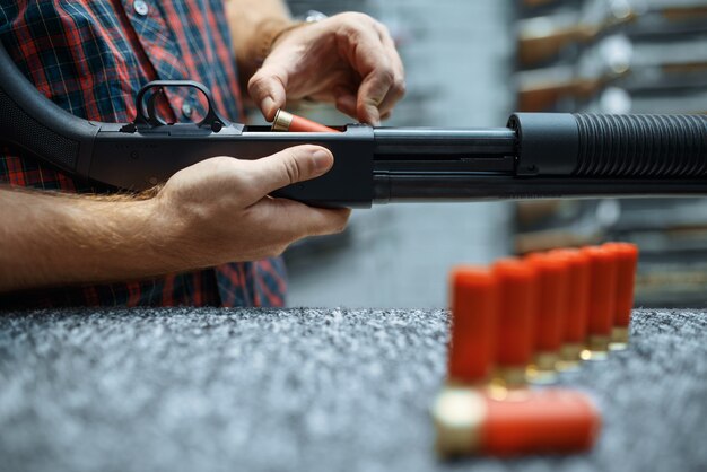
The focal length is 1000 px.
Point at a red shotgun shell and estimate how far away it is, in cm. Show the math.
Pixel: (514, 422)
Opposite edges: (435, 422), (600, 422)
Size in pixels = 600 - 435 = 165 px
Real size ≈ 5.8 cm
Depth = focal length * real size / size in pixels = 1000 * 5.8 / 165 = 35.2 cm
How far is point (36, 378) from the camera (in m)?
0.397
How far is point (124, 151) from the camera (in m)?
0.497
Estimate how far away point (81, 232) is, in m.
0.491
